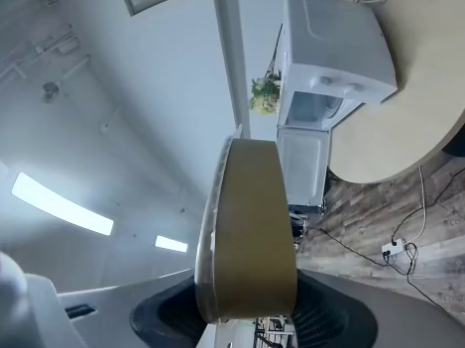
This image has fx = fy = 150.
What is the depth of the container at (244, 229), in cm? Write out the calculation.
Physical span ≈ 5.5 cm
Edges: (201, 231), (291, 226)
Span in the image = √((291 − 201)² + (231 − 226)²) = 90 px
Distance from the camera = focal length × physical span ÷ span in the image = 150 × 5.5 ÷ 90 = 9.2 cm
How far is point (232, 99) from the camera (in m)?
1.489
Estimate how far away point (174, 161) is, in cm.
261.0
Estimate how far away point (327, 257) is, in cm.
201.3
